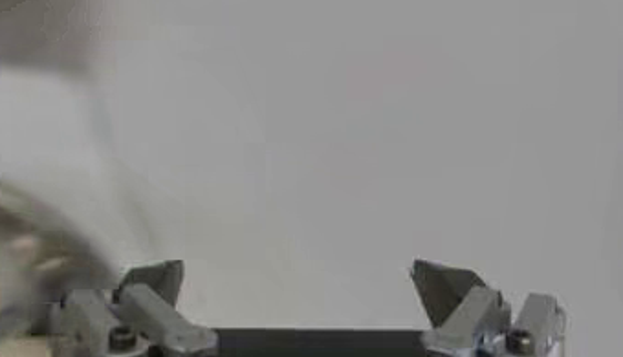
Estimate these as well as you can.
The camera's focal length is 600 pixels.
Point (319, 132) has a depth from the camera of 50 centimetres.
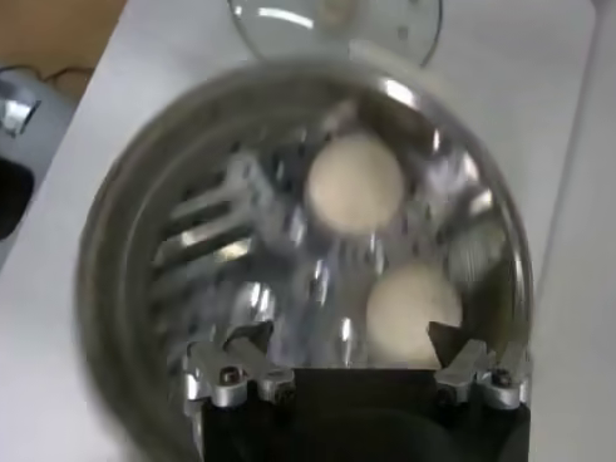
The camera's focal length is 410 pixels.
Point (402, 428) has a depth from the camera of 13 centimetres.
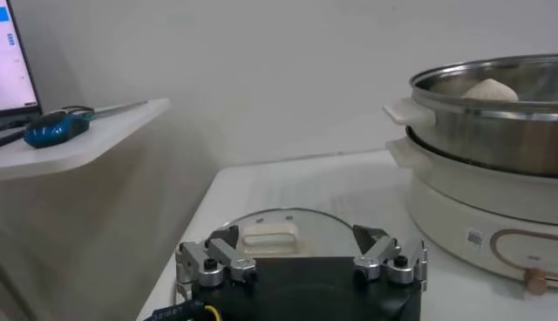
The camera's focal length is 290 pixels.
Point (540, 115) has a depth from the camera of 25 centimetres.
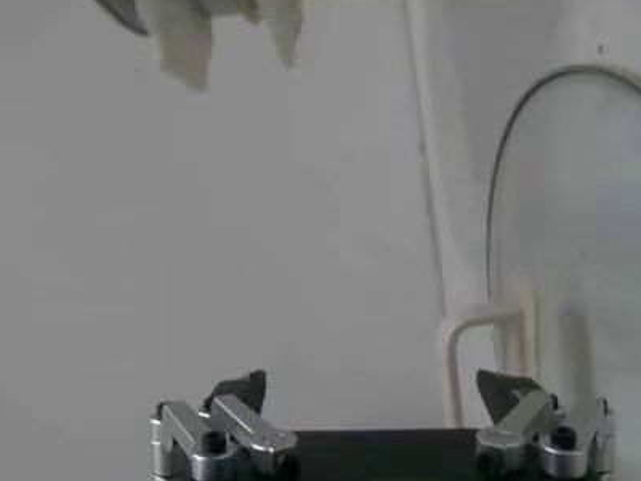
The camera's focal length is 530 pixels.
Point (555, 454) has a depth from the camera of 15 centimetres.
